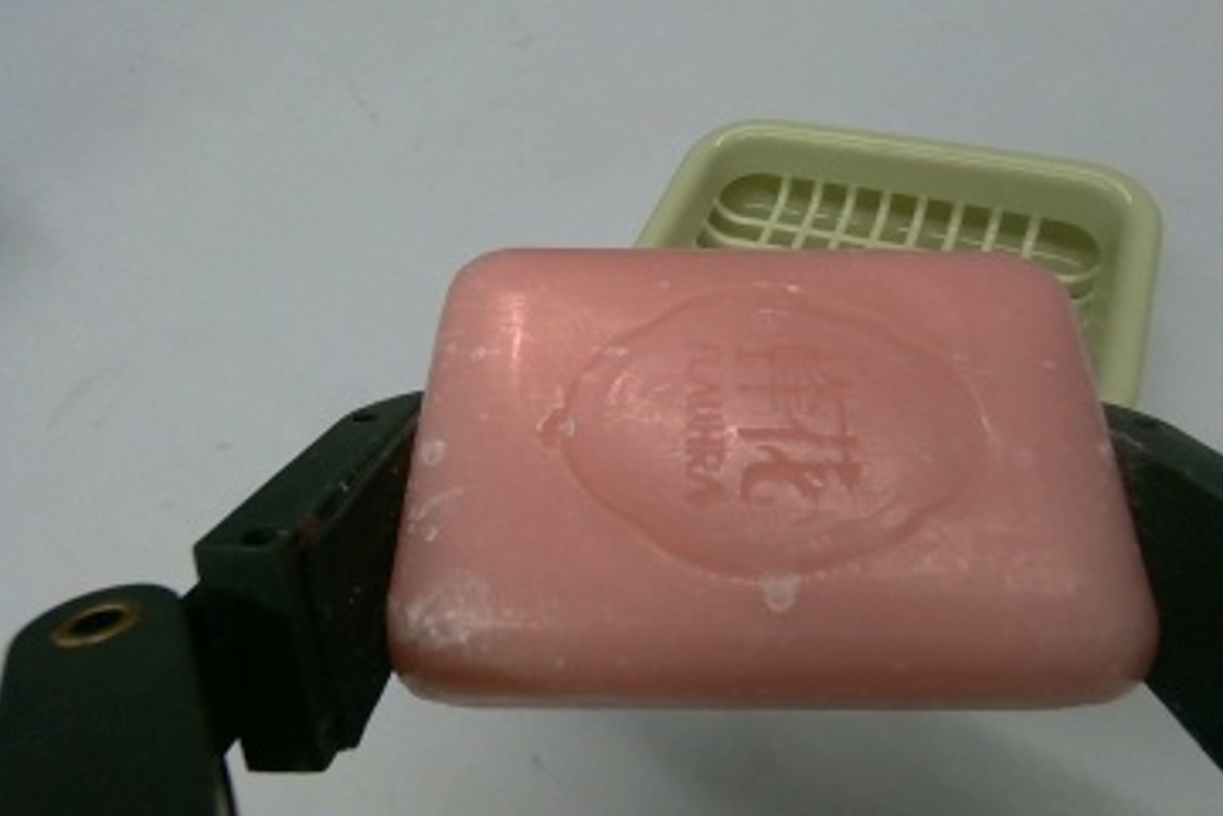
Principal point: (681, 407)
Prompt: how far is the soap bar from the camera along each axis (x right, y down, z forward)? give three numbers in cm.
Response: (0.8, 0.8, 7.3)

